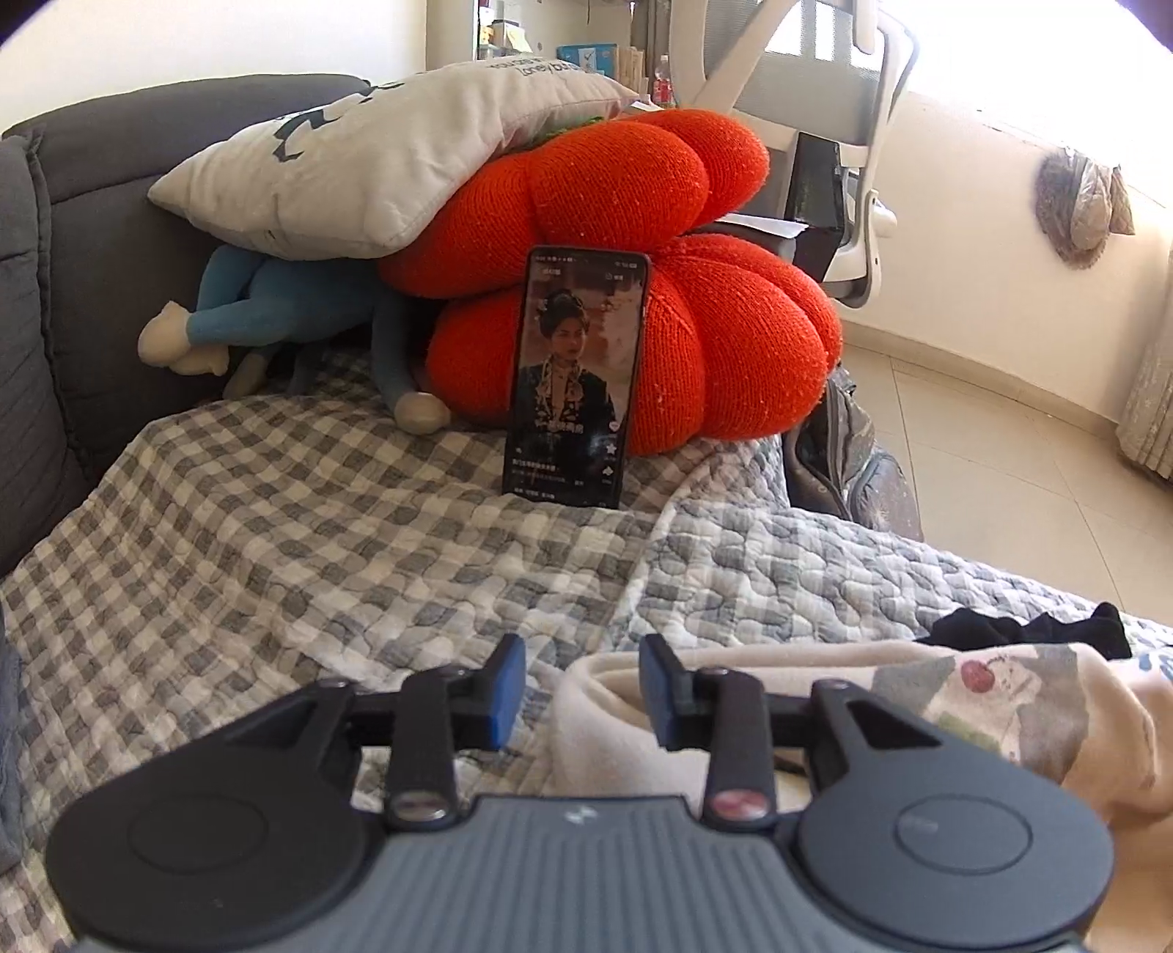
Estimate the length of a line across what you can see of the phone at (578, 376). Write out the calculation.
True size ≈ 7.5 cm
Opposite edges: (514, 368), (635, 383)
Size in pixels = √((635 - 514)² + (383 - 368)²) = 122 px
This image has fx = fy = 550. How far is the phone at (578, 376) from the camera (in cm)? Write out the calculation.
Depth = focal length · true size / size in pixels = 550 · 7.5 / 122 = 33.8 cm
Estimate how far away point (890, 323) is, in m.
1.765
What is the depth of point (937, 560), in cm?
30.1
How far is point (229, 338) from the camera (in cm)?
38.5
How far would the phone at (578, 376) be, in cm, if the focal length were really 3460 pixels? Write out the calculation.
Depth = focal length · true size / size in pixels = 3460 · 7.5 / 122 = 212.7 cm
